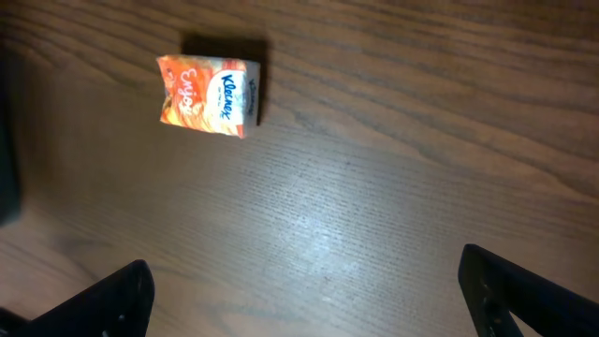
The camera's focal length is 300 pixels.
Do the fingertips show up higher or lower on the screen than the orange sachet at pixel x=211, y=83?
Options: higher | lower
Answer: lower
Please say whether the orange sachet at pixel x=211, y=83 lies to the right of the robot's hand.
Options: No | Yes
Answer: No
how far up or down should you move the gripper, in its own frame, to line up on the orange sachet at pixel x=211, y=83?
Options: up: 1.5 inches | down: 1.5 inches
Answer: up: 1.5 inches
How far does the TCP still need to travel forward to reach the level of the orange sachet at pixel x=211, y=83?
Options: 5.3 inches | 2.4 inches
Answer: 5.3 inches
